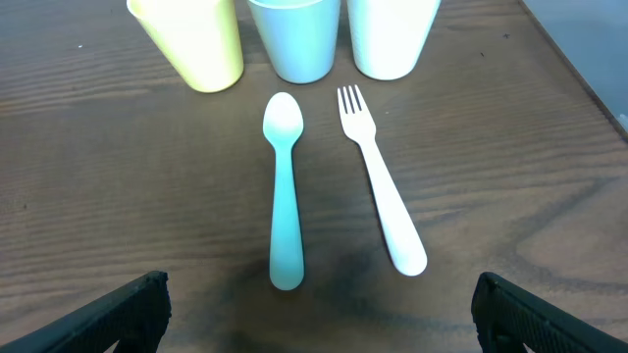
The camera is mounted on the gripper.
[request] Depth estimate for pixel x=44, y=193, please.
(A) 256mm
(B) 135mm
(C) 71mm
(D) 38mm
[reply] (A) 256mm
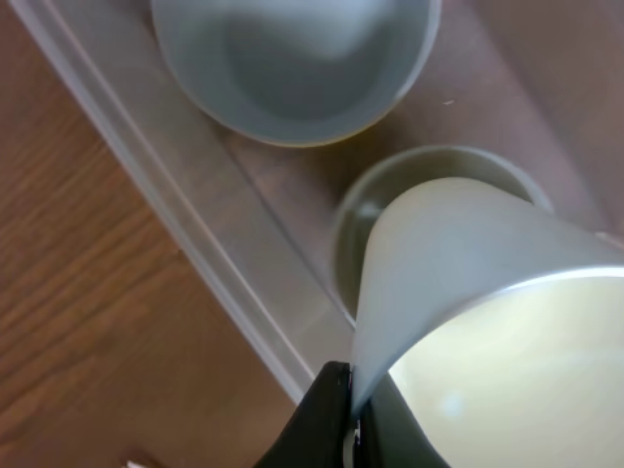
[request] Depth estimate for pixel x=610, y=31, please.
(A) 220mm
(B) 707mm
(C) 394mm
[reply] (A) 220mm
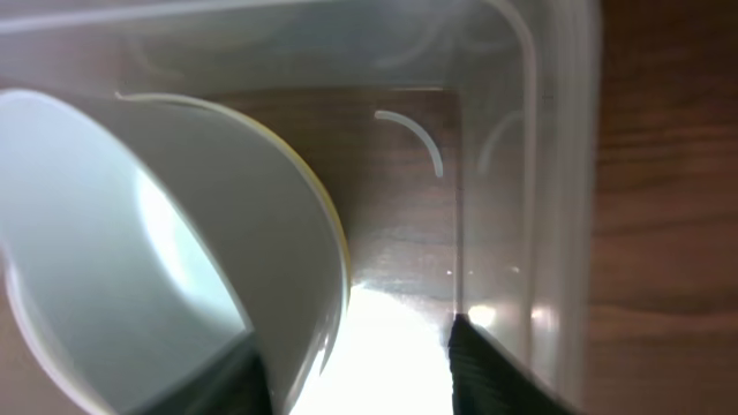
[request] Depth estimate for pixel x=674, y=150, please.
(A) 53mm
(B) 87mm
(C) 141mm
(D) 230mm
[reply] (C) 141mm
